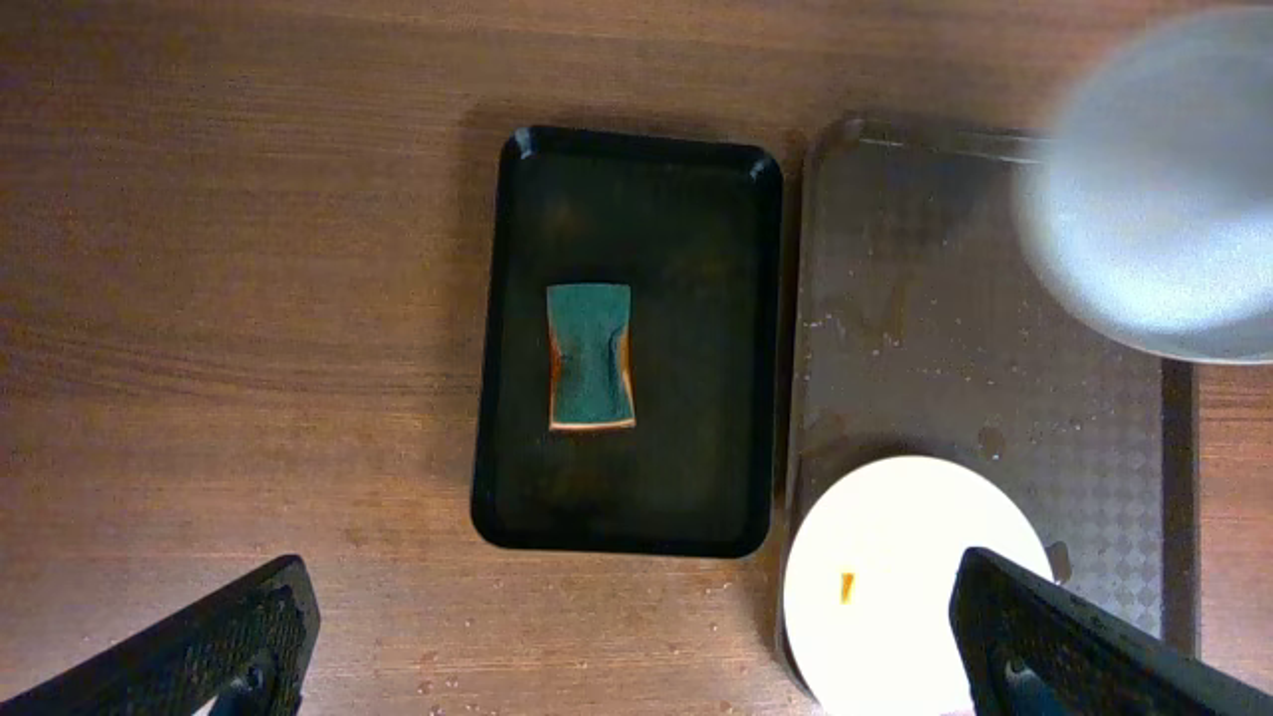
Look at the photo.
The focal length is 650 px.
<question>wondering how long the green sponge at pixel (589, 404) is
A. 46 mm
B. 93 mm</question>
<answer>B.</answer>
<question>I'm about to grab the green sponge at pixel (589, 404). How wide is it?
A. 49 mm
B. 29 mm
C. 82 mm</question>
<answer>A.</answer>
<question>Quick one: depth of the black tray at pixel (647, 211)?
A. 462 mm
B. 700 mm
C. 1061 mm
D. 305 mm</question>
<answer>A.</answer>
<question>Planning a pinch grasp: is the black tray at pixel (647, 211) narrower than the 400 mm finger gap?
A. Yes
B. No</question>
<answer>A.</answer>
